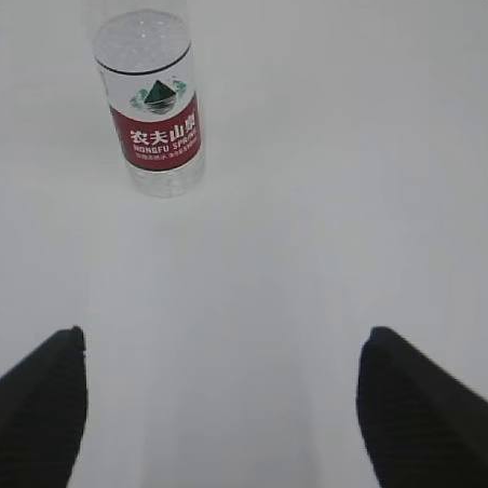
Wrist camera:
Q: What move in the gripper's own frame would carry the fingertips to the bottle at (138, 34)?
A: 1.7 in to the left, then 2.0 in up, then 9.2 in forward
